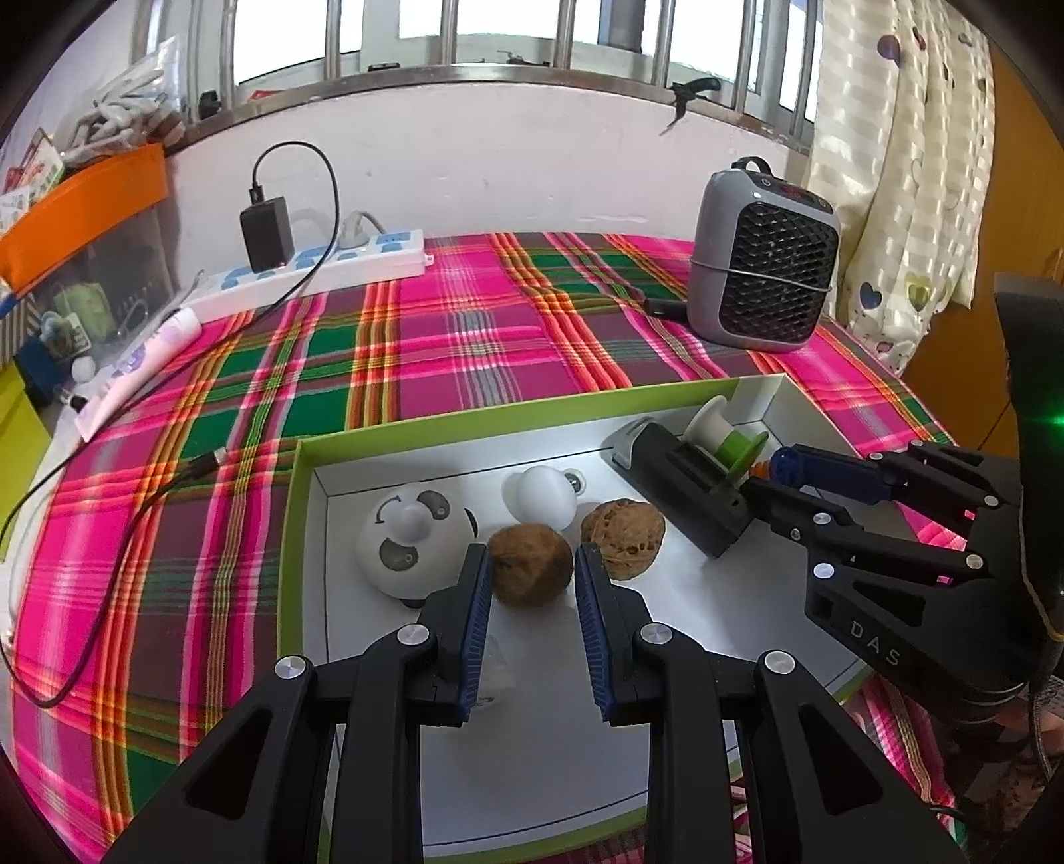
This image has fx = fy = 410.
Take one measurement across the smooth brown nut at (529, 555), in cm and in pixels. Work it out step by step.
Real span ≈ 2.9 cm
Endpoints: (527, 523), (535, 609)
Apparent span = √((535 − 527)² + (609 − 523)²) = 86 px
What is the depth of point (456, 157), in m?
0.394
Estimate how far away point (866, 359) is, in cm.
30.7
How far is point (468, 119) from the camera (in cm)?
36.1
